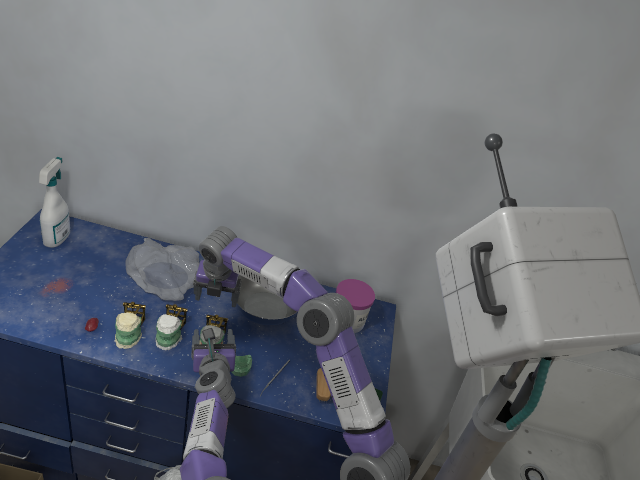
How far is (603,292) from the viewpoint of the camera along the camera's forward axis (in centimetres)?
59.7

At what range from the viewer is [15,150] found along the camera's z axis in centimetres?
178.2

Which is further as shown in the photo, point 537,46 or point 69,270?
point 69,270

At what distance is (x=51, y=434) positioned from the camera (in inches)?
68.65

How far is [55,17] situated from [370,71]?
0.84 m

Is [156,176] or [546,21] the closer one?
[546,21]

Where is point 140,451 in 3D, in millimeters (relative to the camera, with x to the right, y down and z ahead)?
(-539, 635, 1710)

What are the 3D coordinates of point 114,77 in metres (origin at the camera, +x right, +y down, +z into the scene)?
(-0.568, -0.449, 1.574)

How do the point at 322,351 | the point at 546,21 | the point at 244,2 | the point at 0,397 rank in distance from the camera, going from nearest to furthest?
the point at 322,351
the point at 546,21
the point at 244,2
the point at 0,397

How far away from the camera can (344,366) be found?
44.24 inches

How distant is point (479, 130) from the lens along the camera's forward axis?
58.20 inches

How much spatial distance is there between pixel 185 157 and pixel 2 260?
62.0 cm

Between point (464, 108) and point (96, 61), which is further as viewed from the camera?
point (96, 61)

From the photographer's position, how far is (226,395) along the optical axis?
122.0cm

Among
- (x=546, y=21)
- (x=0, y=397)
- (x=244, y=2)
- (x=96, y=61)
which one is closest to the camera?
(x=546, y=21)

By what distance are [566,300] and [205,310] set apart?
4.138ft

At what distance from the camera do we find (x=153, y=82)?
5.126ft

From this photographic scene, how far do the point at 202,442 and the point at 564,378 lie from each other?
1.21 meters

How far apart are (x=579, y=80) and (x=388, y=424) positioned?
91.9cm

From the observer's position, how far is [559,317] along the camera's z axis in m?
0.57

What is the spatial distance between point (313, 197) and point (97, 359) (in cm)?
73.9

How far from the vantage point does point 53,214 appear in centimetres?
170.1

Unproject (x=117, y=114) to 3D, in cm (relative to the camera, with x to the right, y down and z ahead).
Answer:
(-58.3, -36.2, 164.1)
